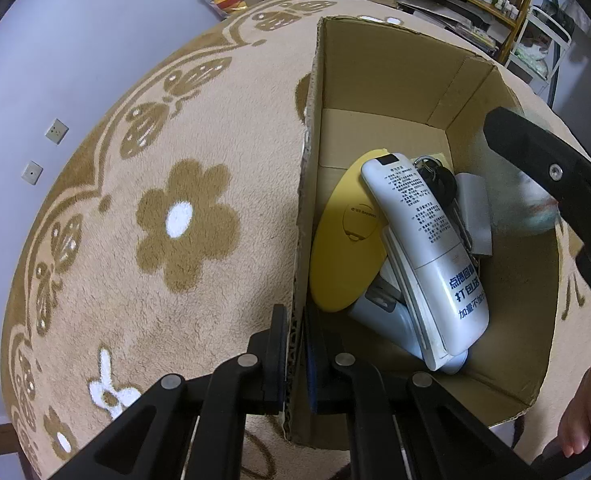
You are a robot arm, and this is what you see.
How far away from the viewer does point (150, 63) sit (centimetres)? 31.3 cm.
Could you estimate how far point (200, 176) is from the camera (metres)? 0.214 m.
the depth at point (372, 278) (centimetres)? 15.3 cm.
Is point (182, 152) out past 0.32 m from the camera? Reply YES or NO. NO.
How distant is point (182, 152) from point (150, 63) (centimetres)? 29.6 cm.
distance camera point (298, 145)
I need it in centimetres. 21.2 cm.
